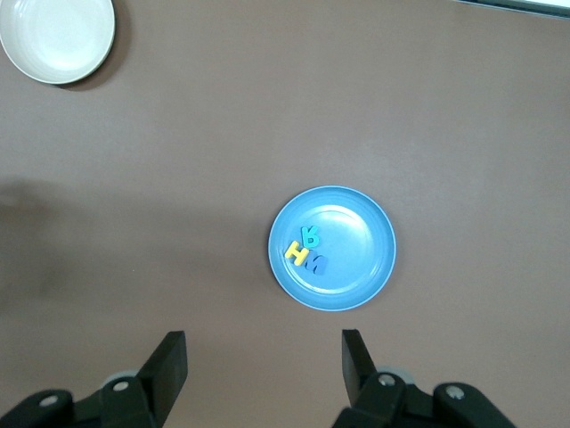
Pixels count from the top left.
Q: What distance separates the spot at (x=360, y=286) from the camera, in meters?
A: The camera is 0.547 m from the spot at (x=360, y=286).
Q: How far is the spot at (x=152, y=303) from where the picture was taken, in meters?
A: It's 0.590 m away.
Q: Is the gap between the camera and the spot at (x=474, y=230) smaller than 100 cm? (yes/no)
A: Yes.
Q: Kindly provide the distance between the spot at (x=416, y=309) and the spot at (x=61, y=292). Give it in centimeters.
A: It's about 60.9 cm.
